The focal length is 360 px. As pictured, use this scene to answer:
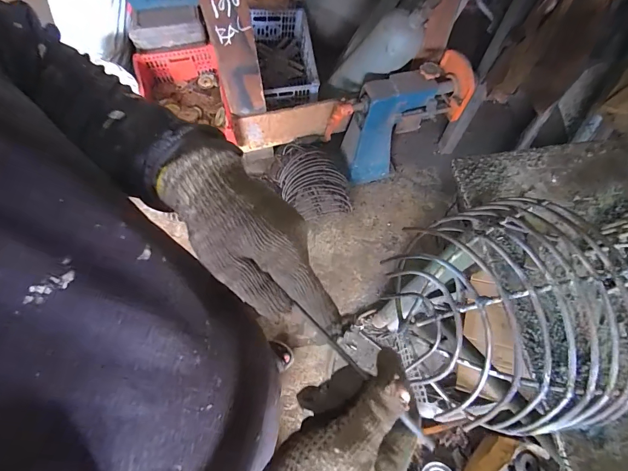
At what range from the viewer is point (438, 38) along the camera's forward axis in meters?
1.159

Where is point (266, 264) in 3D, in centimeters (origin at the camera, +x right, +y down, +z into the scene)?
(-3.5, 2.1, 27.8)

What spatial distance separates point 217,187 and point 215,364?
0.425ft

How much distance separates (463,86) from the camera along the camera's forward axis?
1.191 meters

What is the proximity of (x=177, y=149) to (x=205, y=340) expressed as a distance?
5.69 inches

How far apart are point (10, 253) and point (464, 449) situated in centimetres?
119.8

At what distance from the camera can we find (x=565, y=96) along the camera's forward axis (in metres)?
1.347

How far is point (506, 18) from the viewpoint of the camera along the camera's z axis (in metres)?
1.050

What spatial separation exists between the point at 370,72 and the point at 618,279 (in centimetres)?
106.2

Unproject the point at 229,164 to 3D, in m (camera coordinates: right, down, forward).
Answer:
(-0.069, -0.058, 0.297)

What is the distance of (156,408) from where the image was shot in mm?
227

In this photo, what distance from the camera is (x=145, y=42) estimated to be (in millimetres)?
1376

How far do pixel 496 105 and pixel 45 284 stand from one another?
1875 millimetres

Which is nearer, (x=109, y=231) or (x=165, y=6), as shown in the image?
(x=109, y=231)

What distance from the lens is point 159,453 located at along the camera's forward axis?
0.739 feet

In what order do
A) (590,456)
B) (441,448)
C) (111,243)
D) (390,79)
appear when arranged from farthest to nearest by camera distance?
(390,79), (441,448), (590,456), (111,243)

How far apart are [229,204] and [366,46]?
1083 millimetres

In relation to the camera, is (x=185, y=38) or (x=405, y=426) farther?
(x=185, y=38)

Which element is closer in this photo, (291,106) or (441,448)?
(441,448)

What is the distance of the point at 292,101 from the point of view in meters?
1.365

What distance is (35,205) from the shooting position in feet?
0.606

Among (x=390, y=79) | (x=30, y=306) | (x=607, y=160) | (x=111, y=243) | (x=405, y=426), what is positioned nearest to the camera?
(x=30, y=306)

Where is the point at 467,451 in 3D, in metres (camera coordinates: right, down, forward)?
(0.437, 0.610, 1.039)
